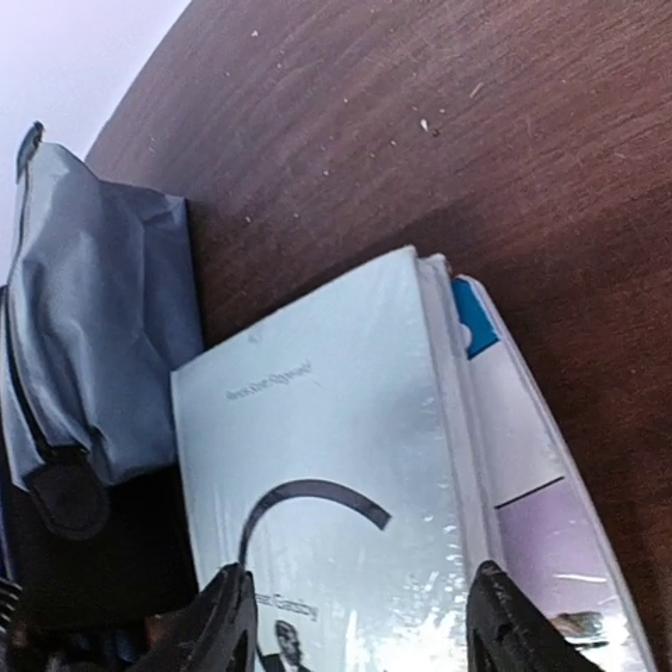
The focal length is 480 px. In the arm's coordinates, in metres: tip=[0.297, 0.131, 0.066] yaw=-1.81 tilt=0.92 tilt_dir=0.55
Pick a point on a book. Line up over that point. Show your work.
Book: pixel (349, 475)
Where the gripper would land: (430, 559)
Error right in the image ~ -0.028 m
Error up in the image ~ 0.021 m
Image right, in the arm's axes = (cos(yaw), sin(yaw)) = (cos(-1.81), sin(-1.81)) = (-0.237, -0.972)
Image up, in the arm's axes = (-sin(yaw), cos(yaw)) = (0.972, -0.237)
Move = error right * image right + error up * image up = -0.028 * (-0.237, -0.972) + 0.021 * (0.972, -0.237) = (0.027, 0.022) m
Goal = tip + move = (0.297, 0.131) + (0.027, 0.022) = (0.324, 0.153) m
Distance to move = sqrt(0.027**2 + 0.022**2) = 0.035 m
Lined up to begin with (within 0.02 m)? 0.035 >= 0.02, so no
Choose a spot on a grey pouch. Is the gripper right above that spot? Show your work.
Grey pouch: pixel (100, 321)
Where the gripper would land: (430, 559)
Error right in the image ~ -0.148 m
Error up in the image ~ 0.080 m
Image right, in the arm's axes = (cos(yaw), sin(yaw)) = (cos(-1.81), sin(-1.81)) = (-0.237, -0.972)
Image up, in the arm's axes = (-sin(yaw), cos(yaw)) = (0.972, -0.237)
Move = error right * image right + error up * image up = -0.148 * (-0.237, -0.972) + 0.080 * (0.972, -0.237) = (0.113, 0.125) m
Goal = tip + move = (0.297, 0.131) + (0.113, 0.125) = (0.410, 0.256) m
Distance to move = sqrt(0.113**2 + 0.125**2) = 0.169 m
Lined up (within 0.02 m)? 0.169 >= 0.02, so no
